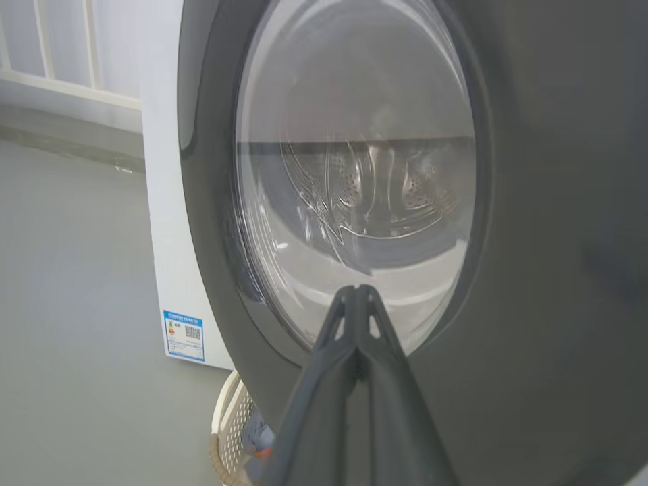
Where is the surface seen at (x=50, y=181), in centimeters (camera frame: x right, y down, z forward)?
(-86.3, -19.4, 113.8)

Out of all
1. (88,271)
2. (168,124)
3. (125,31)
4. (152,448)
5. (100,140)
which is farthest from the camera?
(100,140)

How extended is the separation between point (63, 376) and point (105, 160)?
98.0 cm

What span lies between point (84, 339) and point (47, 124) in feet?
3.74

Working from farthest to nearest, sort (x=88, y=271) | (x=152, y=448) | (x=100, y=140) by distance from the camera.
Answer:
(x=100, y=140) > (x=88, y=271) > (x=152, y=448)

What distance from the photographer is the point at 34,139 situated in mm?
1298

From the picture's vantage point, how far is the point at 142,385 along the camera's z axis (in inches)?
23.50

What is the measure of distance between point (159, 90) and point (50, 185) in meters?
0.97

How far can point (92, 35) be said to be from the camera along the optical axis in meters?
1.18

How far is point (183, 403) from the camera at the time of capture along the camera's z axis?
0.58m

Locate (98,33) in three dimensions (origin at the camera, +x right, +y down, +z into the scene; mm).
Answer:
(-762, -710, 1176)

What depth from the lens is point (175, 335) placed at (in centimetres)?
59.7

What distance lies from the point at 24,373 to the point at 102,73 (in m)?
1.10

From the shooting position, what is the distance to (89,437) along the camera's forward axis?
514mm

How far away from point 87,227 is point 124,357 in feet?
1.63

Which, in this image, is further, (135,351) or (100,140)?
(100,140)

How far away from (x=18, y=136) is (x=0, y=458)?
1.26 metres

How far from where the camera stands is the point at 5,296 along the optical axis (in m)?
0.71

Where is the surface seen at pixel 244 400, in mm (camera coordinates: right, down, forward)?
(-114, 228, 503)

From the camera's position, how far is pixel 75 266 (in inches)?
32.53

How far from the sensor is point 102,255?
0.88m

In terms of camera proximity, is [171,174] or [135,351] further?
[135,351]

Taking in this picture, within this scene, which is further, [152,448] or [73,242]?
[73,242]
